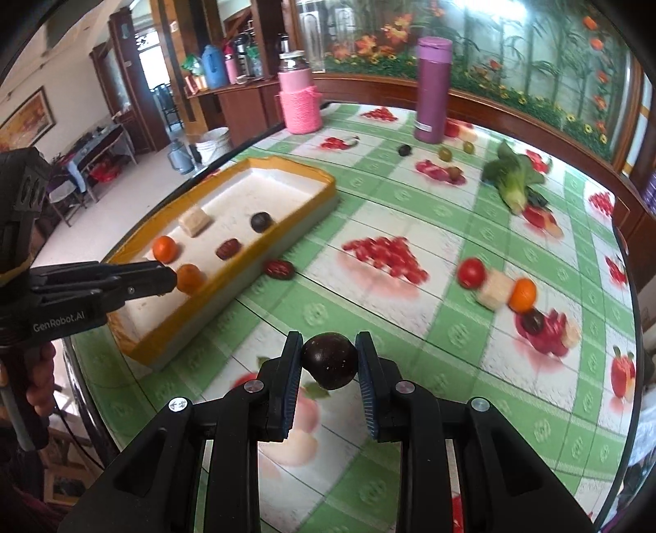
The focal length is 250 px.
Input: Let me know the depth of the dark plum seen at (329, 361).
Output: about 4.1 inches
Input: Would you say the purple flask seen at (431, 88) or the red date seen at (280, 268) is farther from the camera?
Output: the purple flask
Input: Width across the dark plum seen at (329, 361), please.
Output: about 1.1 inches
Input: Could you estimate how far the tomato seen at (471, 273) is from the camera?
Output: about 8.2 inches
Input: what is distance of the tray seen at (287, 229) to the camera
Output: about 9.9 inches
